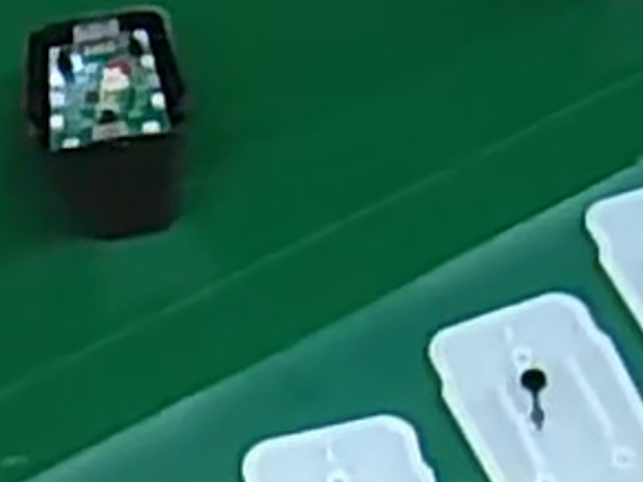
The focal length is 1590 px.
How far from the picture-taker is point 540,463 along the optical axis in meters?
0.390

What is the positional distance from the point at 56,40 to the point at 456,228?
0.426ft

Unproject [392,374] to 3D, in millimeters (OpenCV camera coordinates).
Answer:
(18, 35, 413)

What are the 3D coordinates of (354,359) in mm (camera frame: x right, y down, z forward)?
(9, 31, 416)

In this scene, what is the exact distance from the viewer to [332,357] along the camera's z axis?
1.370 feet

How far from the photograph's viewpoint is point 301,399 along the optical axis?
41.0 cm

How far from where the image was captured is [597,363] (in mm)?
407

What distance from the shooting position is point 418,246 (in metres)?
0.438

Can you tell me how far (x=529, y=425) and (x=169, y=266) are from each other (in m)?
0.112

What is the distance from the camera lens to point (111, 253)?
450 millimetres

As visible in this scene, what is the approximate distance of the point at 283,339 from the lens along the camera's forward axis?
16.67 inches

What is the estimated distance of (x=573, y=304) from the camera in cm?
41.8

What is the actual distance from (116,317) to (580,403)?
0.127 meters

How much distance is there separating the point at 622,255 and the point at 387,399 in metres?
0.077

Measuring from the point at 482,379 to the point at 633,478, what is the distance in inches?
1.81

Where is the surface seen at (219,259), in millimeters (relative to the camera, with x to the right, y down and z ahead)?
(-28, 5, 444)

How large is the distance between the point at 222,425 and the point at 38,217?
97 millimetres

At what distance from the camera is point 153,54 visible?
45.5 centimetres
